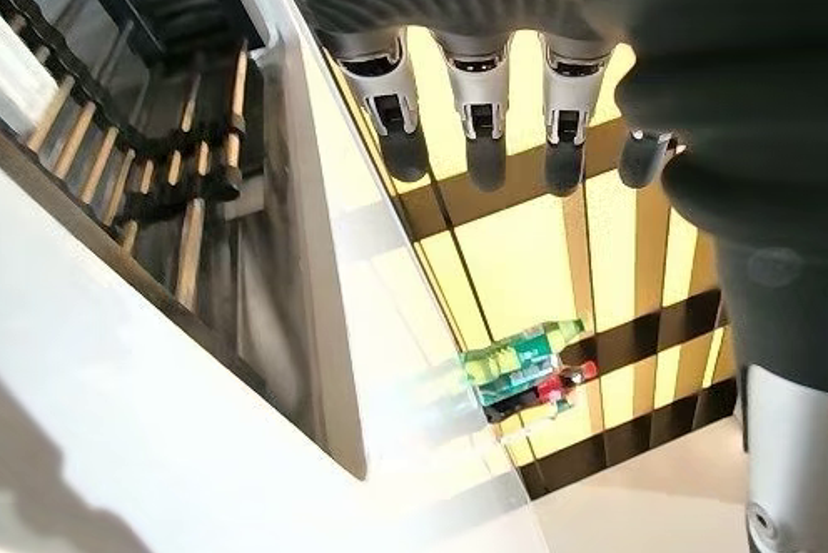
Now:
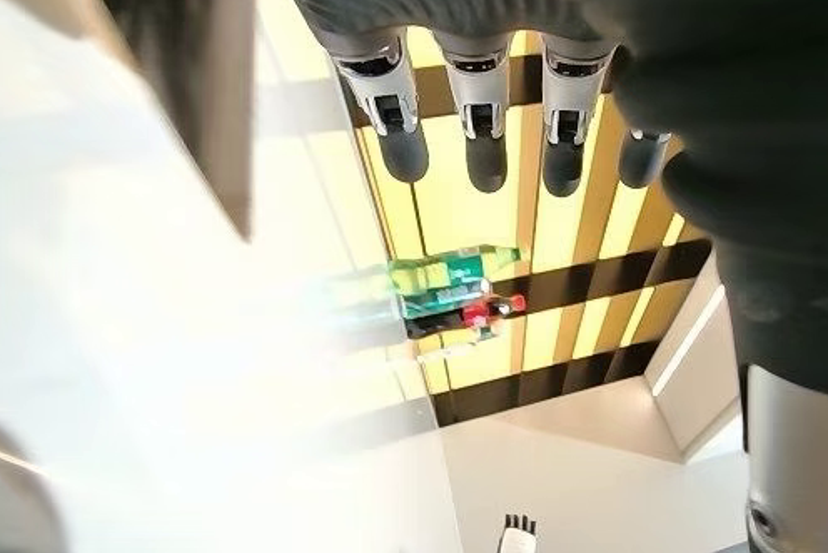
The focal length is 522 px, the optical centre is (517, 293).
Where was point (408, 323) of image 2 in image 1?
[486, 409]
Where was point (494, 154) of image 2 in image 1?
on the gripper
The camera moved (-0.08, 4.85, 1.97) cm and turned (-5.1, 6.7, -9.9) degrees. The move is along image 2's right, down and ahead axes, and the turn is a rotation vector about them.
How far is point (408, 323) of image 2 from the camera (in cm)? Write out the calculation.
In image 1: (486, 409)
Lens distortion: small
Without the rotation = (486, 409) rotated by (5.1, -6.7, 9.9) degrees = (410, 350)
Disparity in y = 350 - 323 = 27 px
Pixels from centre = 350 - 293 = 57 px
Depth = (focal length × move down - pixels from centre × move ahead) / disparity = (522 × 4.85 - 57 × 1.97) / 27 = (2531.7 - 112.29) / 27 = 2419.41 / 27 = 89.6 cm
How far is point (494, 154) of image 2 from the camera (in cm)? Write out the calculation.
In image 1: it moves with the camera, so can't triangulate
Depth ≈ 18.5 cm
